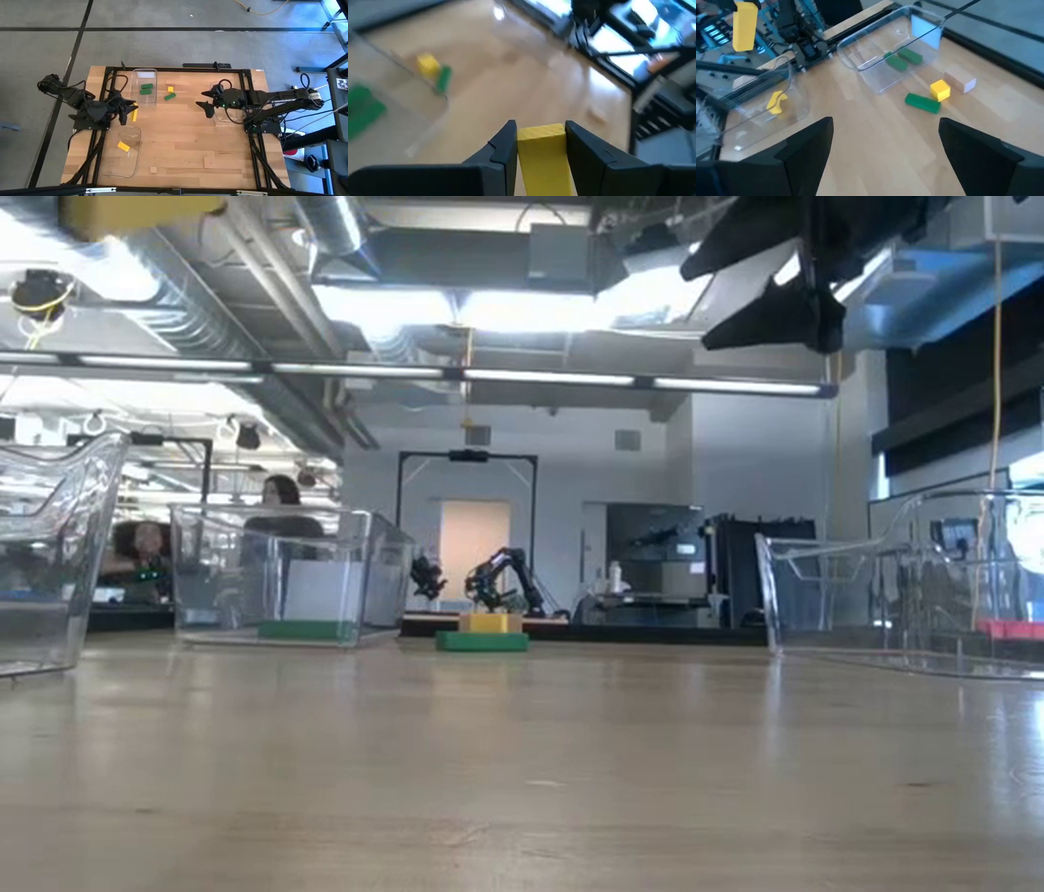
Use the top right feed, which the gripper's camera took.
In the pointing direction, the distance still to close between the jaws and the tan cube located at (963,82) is 25.2 cm.
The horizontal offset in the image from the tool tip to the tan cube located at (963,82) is 18.5 cm to the right.
